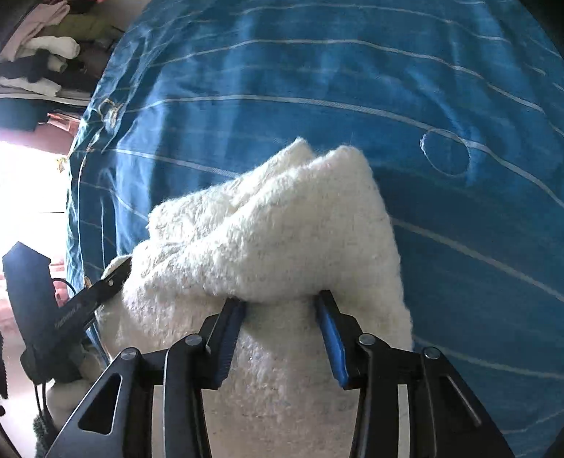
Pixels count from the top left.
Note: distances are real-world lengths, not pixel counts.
Distance of point 224,277 relative to point 365,282? -> Approximately 7.1 cm.
Does point 224,277 fall at a range of less than 5.7 cm from the camera? Return a boolean. -> False
the depth at the white fleece garment located at 274,225? -> Approximately 10.4 cm.
what depth is point 184,301 at -> Approximately 11.6 cm.
What's the depth to point 437,339? -> Approximately 12.3 cm.
Is point 365,282 in excess of 20 cm from the lens? Return a boolean. -> False
Tell me how far it is between the white fleece garment located at 274,225 and point 338,362. -> Approximately 6.4 cm.
